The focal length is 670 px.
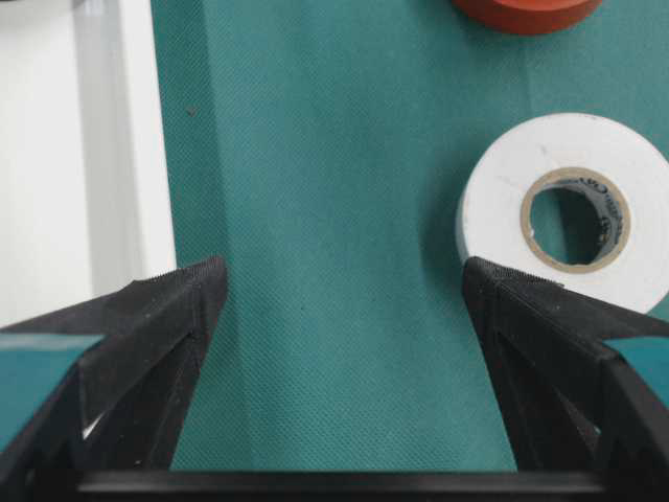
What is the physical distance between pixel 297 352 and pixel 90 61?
0.141 meters

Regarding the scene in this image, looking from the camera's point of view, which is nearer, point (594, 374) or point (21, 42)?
point (594, 374)

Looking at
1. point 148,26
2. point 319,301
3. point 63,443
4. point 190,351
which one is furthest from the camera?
point 319,301

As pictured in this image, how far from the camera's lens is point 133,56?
21.8 centimetres

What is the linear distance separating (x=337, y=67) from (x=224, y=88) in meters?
0.045

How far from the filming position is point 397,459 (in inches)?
9.07

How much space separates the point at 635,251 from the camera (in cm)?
22.1

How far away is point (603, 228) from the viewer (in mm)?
237

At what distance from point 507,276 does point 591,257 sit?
117 millimetres

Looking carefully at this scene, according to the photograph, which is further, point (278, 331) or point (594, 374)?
point (278, 331)

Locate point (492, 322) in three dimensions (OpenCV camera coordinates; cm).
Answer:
(3.6, 1.6, 14.1)

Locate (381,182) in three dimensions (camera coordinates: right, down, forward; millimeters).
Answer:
(22, -24, 250)

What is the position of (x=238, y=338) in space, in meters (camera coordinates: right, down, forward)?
(-0.031, 0.033, 0.240)

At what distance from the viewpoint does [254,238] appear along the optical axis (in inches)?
9.73

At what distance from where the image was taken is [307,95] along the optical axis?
0.844ft

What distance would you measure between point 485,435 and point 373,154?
0.109m

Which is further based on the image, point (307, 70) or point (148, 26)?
point (307, 70)

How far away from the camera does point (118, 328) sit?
110mm

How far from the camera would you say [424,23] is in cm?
26.1

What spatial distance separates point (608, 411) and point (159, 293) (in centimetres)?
8.4

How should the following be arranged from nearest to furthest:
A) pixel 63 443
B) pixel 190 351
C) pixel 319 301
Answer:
1. pixel 63 443
2. pixel 190 351
3. pixel 319 301

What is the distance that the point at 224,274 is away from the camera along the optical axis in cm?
16.6

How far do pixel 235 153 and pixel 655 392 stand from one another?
192 mm
